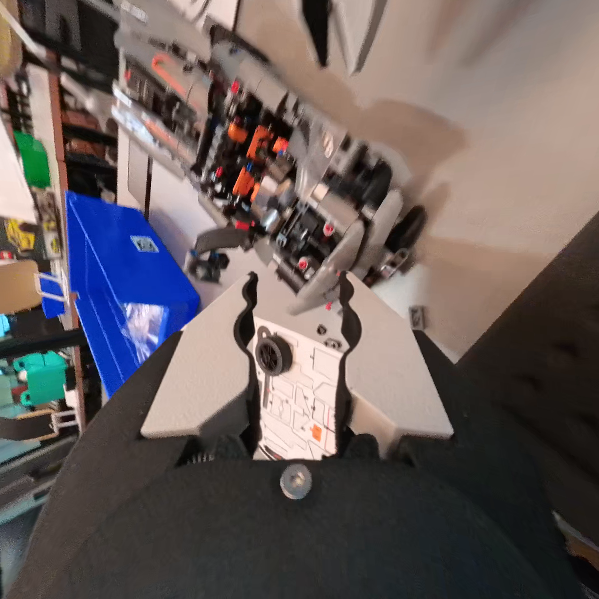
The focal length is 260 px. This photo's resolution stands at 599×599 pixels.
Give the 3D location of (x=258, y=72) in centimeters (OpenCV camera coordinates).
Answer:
(-2.8, -15.5, 17.8)

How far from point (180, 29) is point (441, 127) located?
0.193 m

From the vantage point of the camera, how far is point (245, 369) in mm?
77

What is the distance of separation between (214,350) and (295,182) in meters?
0.139

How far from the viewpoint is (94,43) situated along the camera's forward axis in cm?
87.9

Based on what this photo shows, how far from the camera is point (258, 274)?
28.1cm

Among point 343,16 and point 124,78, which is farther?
point 124,78

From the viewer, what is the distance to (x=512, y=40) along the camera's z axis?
12.7 cm

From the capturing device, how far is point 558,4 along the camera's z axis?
116mm

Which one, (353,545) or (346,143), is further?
(346,143)

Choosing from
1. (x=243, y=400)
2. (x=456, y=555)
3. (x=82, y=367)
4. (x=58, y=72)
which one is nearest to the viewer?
(x=456, y=555)

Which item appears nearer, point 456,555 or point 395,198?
point 456,555

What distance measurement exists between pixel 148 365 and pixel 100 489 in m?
0.033

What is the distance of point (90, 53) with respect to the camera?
883 mm

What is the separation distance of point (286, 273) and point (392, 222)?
3.10 inches

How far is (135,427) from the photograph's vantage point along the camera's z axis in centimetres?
6.2

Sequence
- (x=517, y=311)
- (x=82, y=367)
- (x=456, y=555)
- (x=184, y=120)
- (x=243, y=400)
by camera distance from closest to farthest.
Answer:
1. (x=456, y=555)
2. (x=243, y=400)
3. (x=517, y=311)
4. (x=184, y=120)
5. (x=82, y=367)

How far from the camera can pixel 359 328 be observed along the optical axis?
9.4 cm

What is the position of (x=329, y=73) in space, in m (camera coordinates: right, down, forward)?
(0.022, -0.168, 0.193)

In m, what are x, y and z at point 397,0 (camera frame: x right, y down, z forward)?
(0.059, -0.181, 0.158)

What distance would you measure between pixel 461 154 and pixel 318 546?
18.3cm

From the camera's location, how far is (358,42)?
0.104 metres

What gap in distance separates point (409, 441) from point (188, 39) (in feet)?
0.874
